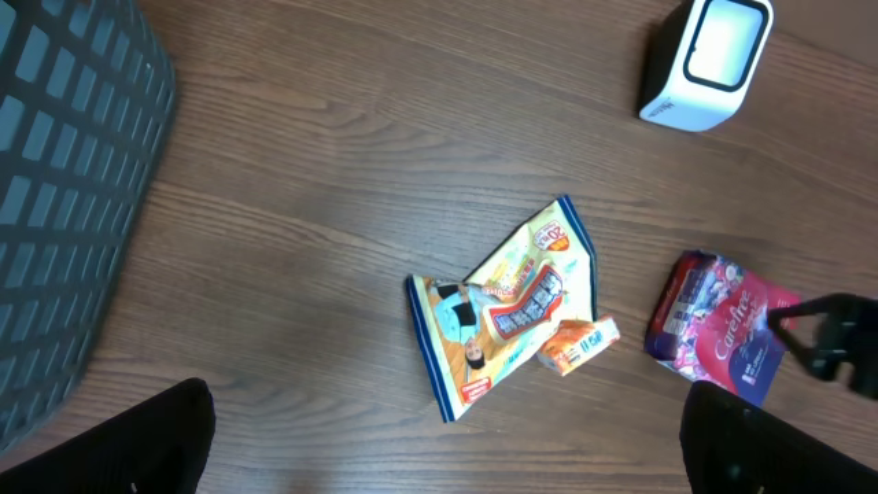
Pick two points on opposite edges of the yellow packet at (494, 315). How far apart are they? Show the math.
Real span ≈ 19.7 cm
Opposite edges: (424, 353), (596, 261)
Apparent span = √((596 - 424)² + (353 - 261)²) = 195 px
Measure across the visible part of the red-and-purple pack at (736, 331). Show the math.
Real span ≈ 12.9 cm
Opposite edges: (663, 299), (782, 352)
Apparent span = √((782 - 663)² + (352 - 299)²) = 130 px
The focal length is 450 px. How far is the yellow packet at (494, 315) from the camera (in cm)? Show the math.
Depth = focal length · real span / apparent span = 450 · 19.7 / 195 = 45.5 cm
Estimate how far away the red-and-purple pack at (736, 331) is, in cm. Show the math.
Depth = focal length · real span / apparent span = 450 · 12.9 / 130 = 44.7 cm
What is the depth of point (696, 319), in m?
0.449
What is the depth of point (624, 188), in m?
0.500
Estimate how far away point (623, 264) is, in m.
0.496
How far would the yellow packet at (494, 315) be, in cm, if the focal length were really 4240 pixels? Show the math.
Depth = focal length · real span / apparent span = 4240 · 19.7 / 195 = 428.3 cm
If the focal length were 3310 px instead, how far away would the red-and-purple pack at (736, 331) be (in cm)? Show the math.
Depth = focal length · real span / apparent span = 3310 · 12.9 / 130 = 328.5 cm
